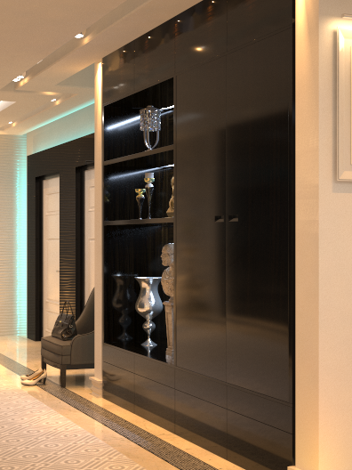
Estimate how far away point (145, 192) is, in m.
5.896
